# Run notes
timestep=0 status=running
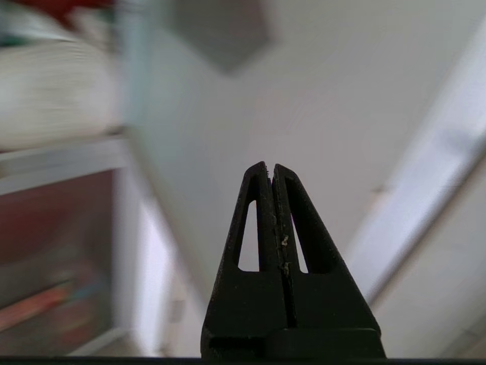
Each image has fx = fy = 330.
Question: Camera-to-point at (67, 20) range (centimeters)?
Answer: The point at (67, 20) lies at roughly 66.0 cm from the camera.

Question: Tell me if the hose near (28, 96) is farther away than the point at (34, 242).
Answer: no

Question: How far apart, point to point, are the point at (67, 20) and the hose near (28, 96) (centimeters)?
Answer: A straight line from the point at (67, 20) to the hose near (28, 96) would be 18.2 cm long.

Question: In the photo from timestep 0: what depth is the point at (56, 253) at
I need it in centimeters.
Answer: Seen from the camera, the point at (56, 253) lies at a depth of 78.6 cm.

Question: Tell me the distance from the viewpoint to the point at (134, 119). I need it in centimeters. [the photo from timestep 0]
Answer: The image puts the point at (134, 119) at a depth of 70.9 cm.

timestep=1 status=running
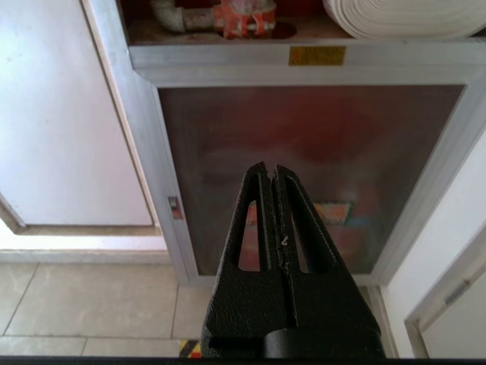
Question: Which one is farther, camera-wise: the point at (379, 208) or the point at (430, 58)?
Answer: Of the point at (379, 208) and the point at (430, 58), the camera is farther from the point at (379, 208).

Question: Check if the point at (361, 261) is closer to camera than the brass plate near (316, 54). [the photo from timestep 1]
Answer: no

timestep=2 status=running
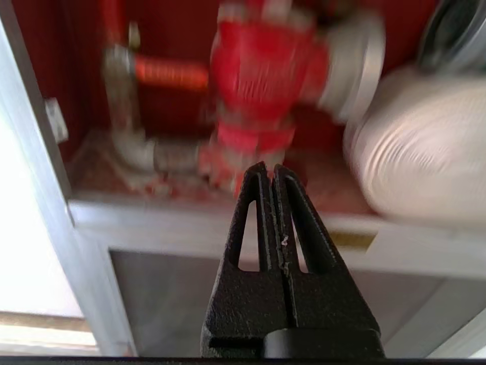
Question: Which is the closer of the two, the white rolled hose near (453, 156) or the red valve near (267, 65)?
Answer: Comparing the white rolled hose near (453, 156) and the red valve near (267, 65), the smaller distance from the camera belongs to the red valve.

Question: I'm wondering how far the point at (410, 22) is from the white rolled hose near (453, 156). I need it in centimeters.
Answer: The white rolled hose near (453, 156) and the point at (410, 22) are 16.1 cm apart.

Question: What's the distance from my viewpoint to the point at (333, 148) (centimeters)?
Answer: The point at (333, 148) lies at roughly 50.3 cm from the camera.

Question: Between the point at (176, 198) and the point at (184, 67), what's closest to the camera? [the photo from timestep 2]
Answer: Of the point at (176, 198) and the point at (184, 67), the shallower in depth is the point at (184, 67).

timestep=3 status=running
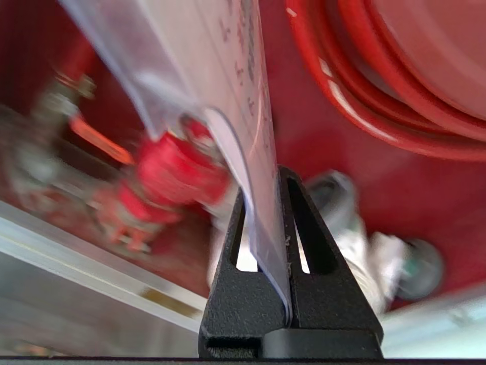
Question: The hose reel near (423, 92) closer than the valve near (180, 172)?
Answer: yes

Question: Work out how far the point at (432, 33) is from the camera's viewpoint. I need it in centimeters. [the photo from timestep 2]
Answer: Seen from the camera, the point at (432, 33) lies at a depth of 35.7 cm.

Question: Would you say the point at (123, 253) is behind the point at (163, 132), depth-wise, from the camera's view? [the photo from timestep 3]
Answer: yes

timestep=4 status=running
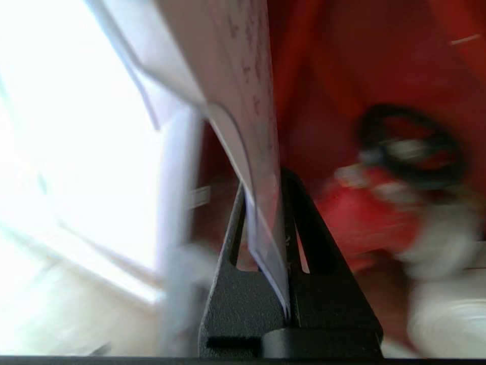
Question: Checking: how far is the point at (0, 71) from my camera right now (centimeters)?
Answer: The point at (0, 71) lies at roughly 82.3 cm from the camera.

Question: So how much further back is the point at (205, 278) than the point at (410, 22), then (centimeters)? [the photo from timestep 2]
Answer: Along the optical axis, the point at (205, 278) is offset behind the point at (410, 22) by 9.1 cm.

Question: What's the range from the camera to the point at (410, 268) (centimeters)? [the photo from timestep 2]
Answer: The distance from the camera to the point at (410, 268) is 43.7 cm.

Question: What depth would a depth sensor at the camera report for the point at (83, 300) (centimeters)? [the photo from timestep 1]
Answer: The distance between the lens and the point at (83, 300) is 124.7 cm.

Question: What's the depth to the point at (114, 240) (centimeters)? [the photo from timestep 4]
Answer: Measured from the camera, the point at (114, 240) is 121.2 cm away.

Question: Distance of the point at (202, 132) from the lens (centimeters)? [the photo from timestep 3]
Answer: In camera coordinates, the point at (202, 132) has a depth of 37.3 cm.

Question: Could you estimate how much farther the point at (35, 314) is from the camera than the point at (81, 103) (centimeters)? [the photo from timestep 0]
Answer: The extra depth of the point at (35, 314) over the point at (81, 103) is 18.0 cm.

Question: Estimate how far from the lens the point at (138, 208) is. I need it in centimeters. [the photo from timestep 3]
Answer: From the lens, the point at (138, 208) is about 43.2 cm away.

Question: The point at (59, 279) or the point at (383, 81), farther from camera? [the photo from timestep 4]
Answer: Comparing the point at (59, 279) with the point at (383, 81), the object at greater depth is the point at (59, 279).

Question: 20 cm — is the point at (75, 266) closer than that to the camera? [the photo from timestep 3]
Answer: no

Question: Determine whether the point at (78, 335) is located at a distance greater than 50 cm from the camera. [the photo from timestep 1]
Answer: yes

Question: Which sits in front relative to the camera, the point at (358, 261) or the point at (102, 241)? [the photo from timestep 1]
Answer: Between the point at (358, 261) and the point at (102, 241), the one closer to the camera is the point at (358, 261).

